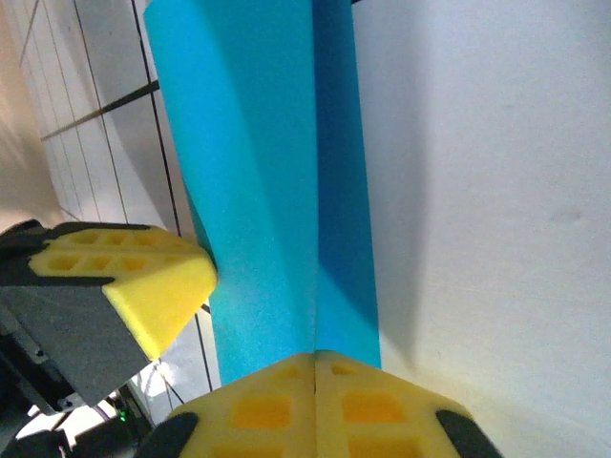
**which direction should the robot hand go, and how much, to face the paper at pixel <258, 162> straight on
Answer in mm. Reply in plain English.**
Roughly 15 mm to the left and 44 mm up.

**How far is the paper at pixel <258, 162> from where the picture was taken in mm? Reply in plain English.**
The depth is 100 mm.

